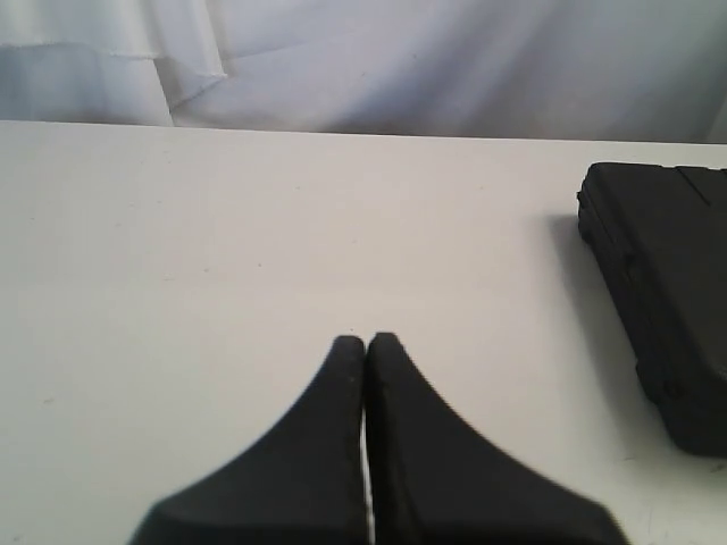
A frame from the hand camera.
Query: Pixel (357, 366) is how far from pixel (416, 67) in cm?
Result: About 75.6 centimetres.
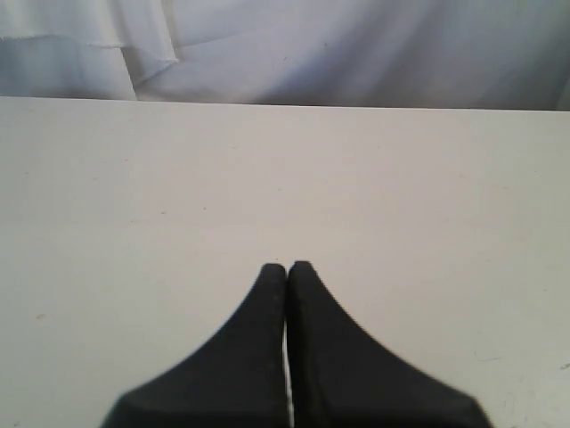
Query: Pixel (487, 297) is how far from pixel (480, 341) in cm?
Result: About 4.8 centimetres.
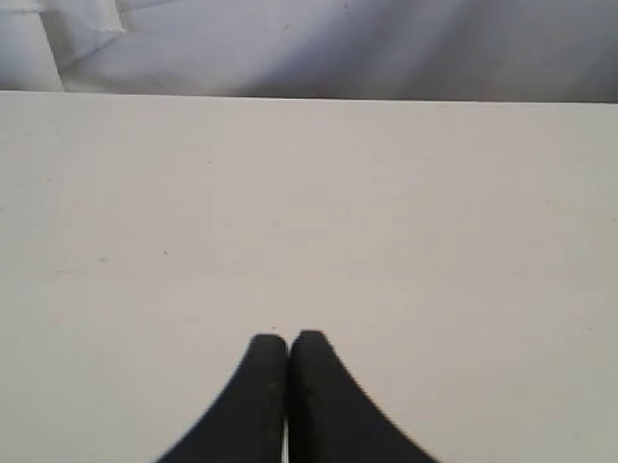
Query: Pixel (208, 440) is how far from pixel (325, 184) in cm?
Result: About 46.0 centimetres.
